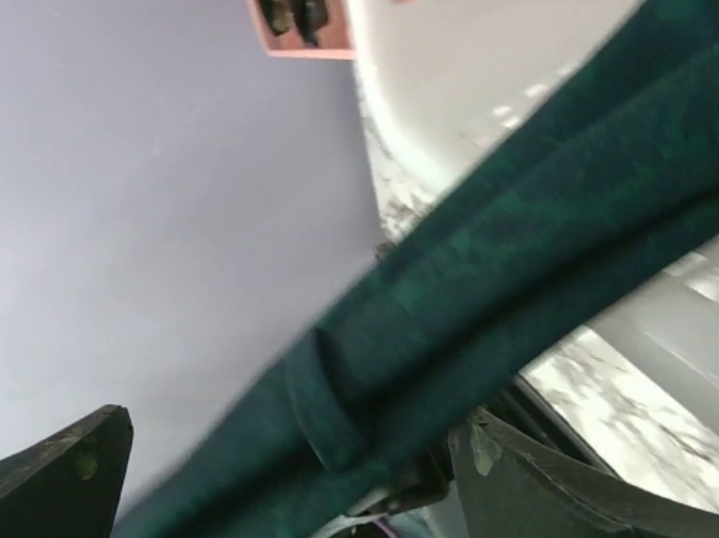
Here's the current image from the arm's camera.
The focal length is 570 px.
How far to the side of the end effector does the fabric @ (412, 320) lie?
I'd say 0.028 m to the right.

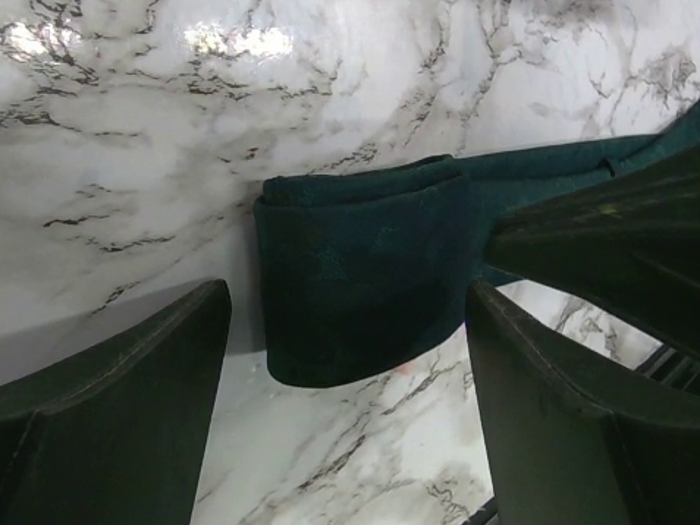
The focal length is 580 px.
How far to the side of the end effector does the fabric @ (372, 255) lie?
I'd say 0.008 m to the right.

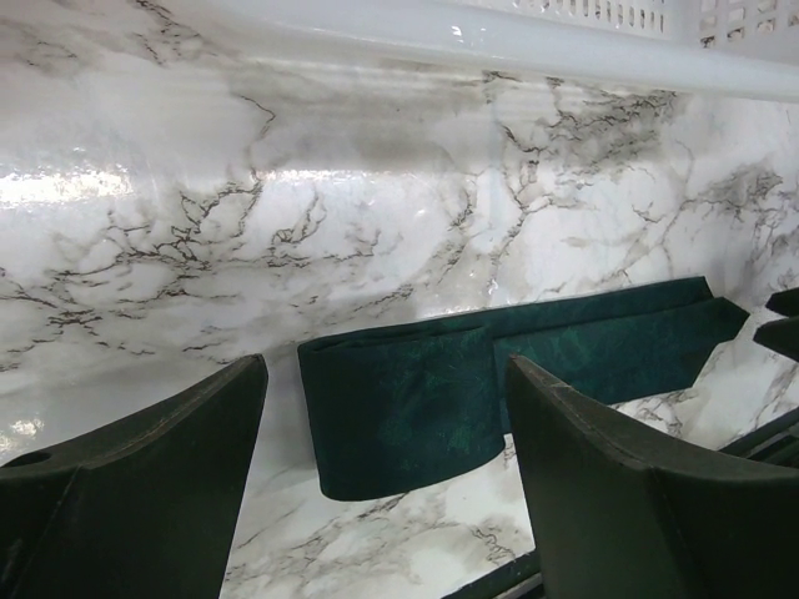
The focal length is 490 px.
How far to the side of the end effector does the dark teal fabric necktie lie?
I'd say 0.008 m to the right.

